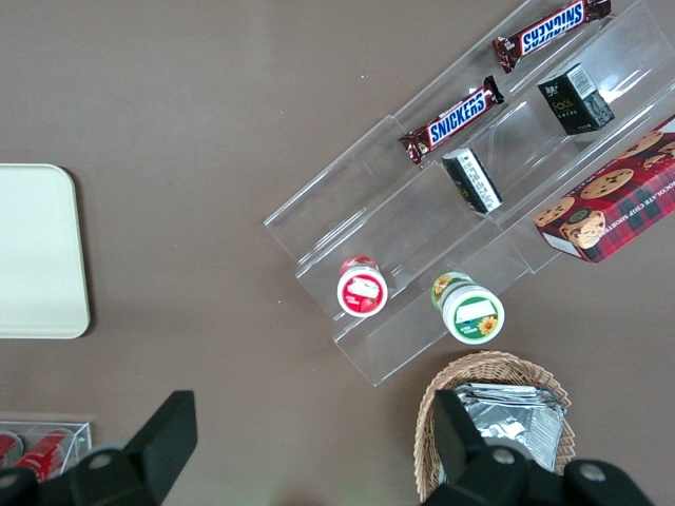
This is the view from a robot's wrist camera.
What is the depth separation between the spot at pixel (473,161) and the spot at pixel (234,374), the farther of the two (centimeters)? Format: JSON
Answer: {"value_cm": 21.9}
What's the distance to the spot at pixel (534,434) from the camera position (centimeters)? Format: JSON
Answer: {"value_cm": 57.8}
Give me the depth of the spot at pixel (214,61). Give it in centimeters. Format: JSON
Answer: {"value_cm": 55.4}
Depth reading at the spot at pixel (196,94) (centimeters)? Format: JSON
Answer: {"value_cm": 56.2}
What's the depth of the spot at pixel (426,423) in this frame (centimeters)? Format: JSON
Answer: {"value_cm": 60.9}
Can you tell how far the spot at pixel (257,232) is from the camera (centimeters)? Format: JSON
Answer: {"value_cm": 60.0}
